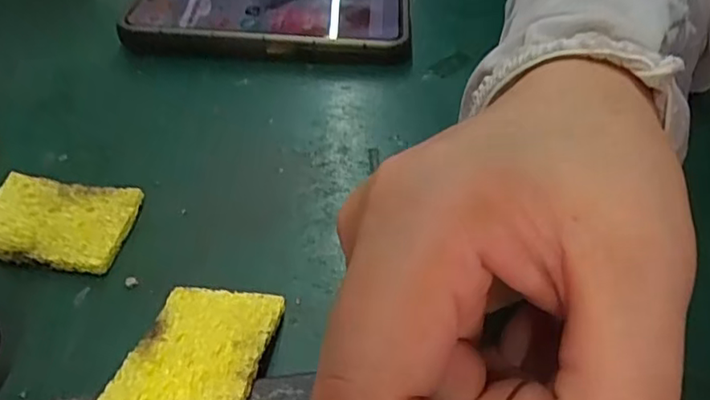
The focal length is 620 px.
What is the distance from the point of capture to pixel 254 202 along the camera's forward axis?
0.845 feet

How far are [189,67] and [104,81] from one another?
1.70 inches

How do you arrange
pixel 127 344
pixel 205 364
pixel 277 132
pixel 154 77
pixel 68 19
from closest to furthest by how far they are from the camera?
pixel 205 364, pixel 127 344, pixel 277 132, pixel 154 77, pixel 68 19

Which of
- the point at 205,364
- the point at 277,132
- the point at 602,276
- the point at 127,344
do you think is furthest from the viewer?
the point at 277,132

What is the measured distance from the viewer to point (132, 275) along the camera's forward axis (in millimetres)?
227

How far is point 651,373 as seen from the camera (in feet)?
0.342

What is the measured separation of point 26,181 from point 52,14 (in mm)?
177

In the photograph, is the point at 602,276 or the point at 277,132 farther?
the point at 277,132

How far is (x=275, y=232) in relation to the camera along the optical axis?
9.58 inches

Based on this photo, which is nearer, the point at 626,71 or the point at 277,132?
the point at 626,71

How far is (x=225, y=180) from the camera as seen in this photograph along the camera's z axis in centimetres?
26.7

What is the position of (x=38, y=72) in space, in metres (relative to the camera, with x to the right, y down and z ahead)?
(-0.163, -0.066, 0.328)

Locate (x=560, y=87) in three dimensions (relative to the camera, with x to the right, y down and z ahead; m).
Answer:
(0.056, -0.030, 0.165)

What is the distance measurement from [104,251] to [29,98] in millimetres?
123

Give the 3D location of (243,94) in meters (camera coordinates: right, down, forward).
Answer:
(-0.055, -0.052, 0.310)

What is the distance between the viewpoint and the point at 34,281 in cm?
22.5

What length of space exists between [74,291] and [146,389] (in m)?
0.066

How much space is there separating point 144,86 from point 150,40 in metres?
0.030

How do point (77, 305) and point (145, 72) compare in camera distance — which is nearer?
point (77, 305)

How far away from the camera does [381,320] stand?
0.101 metres

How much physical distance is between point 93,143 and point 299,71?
107mm

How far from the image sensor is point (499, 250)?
0.371 ft

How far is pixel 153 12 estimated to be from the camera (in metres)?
0.343
